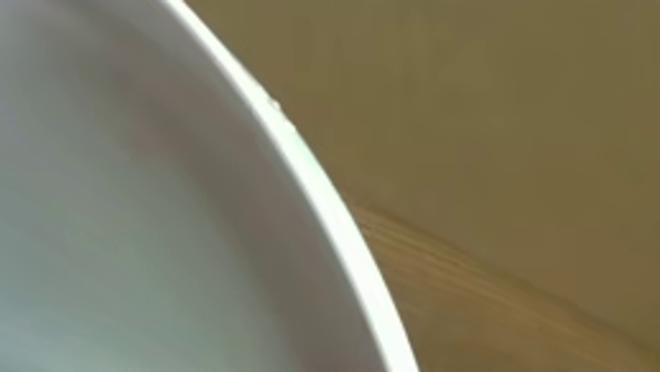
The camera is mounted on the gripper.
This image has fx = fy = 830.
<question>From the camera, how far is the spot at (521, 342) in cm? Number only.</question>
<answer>61.2</answer>
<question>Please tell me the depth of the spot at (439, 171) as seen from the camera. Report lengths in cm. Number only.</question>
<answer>57.8</answer>
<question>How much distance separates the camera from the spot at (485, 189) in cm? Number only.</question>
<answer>59.3</answer>
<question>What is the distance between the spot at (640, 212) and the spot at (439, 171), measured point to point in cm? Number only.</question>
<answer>17.3</answer>
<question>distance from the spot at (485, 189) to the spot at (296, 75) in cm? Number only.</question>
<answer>16.7</answer>
